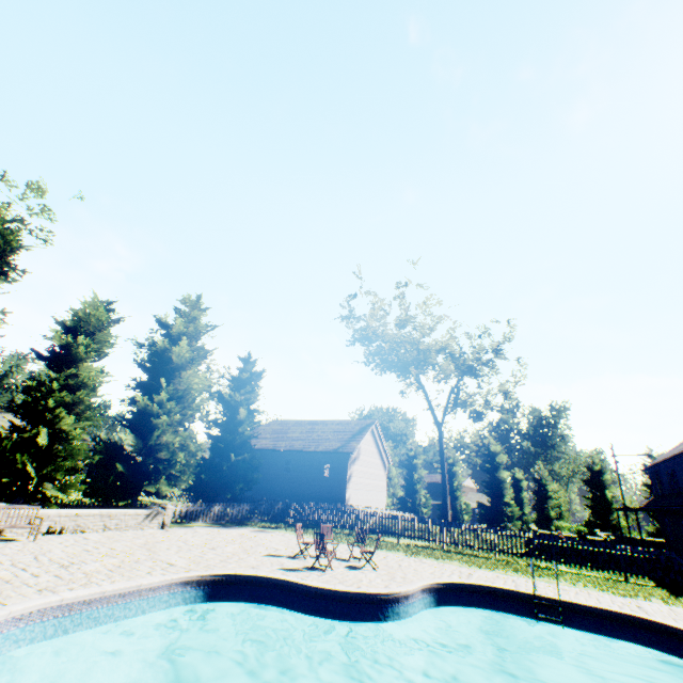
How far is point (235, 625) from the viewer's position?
374 inches

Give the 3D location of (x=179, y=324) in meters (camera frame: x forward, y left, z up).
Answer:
(21.69, 10.27, 1.05)

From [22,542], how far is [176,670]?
6.95 metres

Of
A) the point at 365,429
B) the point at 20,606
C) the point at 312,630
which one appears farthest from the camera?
the point at 365,429

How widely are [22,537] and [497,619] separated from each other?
16331mm

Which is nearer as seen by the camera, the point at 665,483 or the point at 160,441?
the point at 160,441

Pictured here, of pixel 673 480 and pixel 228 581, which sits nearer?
pixel 228 581

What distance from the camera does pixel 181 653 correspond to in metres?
8.83

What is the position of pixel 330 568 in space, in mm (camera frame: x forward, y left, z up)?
(11742, 385, -7798)

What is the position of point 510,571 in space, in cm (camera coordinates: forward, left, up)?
(1430, -709, -963)

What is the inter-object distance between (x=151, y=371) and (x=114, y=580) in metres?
14.3

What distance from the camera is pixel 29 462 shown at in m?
13.8

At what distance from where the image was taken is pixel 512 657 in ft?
34.7

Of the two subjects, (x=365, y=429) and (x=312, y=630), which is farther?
(x=365, y=429)

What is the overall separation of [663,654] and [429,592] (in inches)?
236

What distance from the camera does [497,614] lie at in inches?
437

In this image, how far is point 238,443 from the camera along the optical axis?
25438 mm

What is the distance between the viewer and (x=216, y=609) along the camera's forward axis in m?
9.48

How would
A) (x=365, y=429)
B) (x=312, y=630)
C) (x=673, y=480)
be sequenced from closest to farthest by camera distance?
(x=312, y=630) < (x=673, y=480) < (x=365, y=429)

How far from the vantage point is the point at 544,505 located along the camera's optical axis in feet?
135

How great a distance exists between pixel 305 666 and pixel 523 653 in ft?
22.4

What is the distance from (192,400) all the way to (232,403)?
18.3 ft

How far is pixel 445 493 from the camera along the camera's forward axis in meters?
29.0
